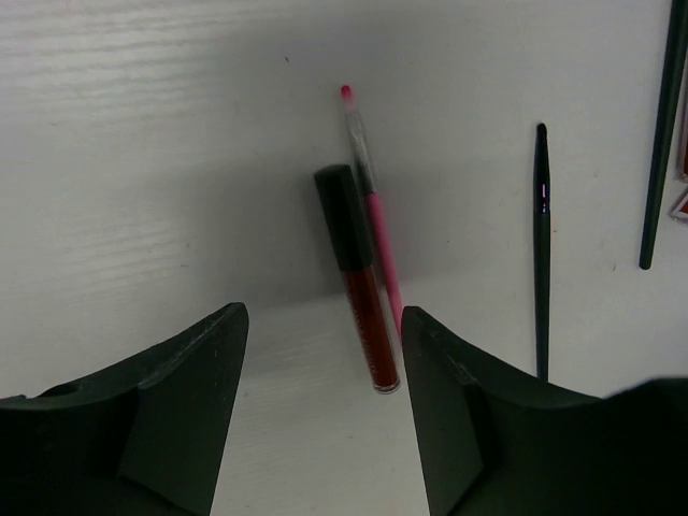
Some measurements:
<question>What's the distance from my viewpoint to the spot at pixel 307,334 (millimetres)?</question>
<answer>roughly 178 millimetres</answer>
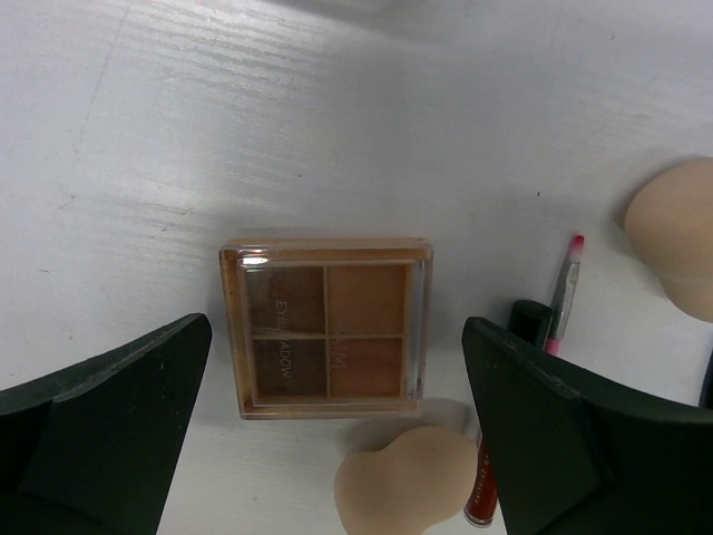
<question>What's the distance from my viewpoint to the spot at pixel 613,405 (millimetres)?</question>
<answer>roughly 72 millimetres</answer>
